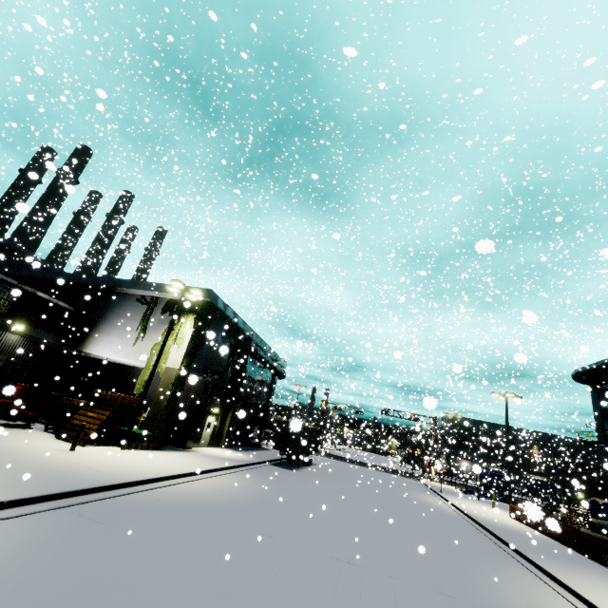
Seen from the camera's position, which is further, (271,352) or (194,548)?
(271,352)

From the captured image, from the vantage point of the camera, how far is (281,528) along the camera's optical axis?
1057 cm

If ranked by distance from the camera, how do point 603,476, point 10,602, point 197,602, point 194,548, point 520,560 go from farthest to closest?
point 603,476
point 520,560
point 194,548
point 197,602
point 10,602

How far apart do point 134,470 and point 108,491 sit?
2.76m

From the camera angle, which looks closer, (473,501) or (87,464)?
(87,464)

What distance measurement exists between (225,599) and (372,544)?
23.9 ft

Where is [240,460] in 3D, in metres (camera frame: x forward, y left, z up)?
(22.52, 4.68, -11.57)

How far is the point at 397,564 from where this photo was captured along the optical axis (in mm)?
9656

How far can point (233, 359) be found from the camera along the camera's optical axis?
92.1 ft

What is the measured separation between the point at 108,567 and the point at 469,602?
8995mm

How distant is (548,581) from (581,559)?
275 inches

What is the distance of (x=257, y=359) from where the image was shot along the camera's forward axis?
2998 centimetres

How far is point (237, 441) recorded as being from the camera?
31672 millimetres

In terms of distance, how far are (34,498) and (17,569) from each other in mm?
3238

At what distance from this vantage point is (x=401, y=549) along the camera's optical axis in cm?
1126

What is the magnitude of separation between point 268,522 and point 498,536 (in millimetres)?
13583

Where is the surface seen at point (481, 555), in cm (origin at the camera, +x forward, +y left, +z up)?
(1289, -751, -1065)

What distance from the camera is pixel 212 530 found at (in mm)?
9031

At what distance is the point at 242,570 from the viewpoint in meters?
7.12

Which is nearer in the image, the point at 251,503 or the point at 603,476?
the point at 251,503

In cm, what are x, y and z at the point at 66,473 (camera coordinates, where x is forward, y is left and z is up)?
(1035, 807, -577)

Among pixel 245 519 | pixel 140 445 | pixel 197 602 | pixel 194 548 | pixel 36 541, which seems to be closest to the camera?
pixel 197 602

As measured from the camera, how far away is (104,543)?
6.90 m
